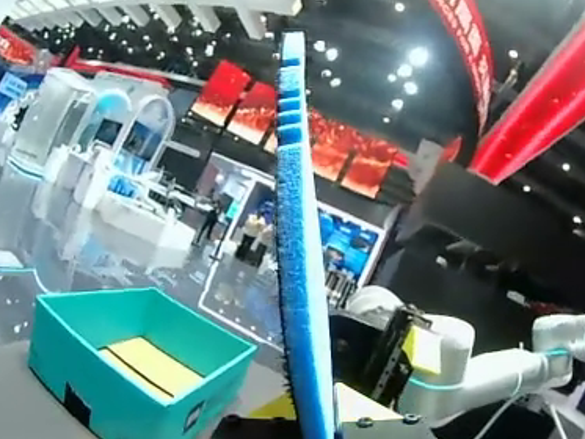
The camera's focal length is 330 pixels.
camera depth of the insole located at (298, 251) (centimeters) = 6.7
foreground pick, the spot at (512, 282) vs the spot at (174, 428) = spot at (174, 428)
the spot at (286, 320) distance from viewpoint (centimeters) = 6.7
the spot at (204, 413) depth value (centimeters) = 49.1
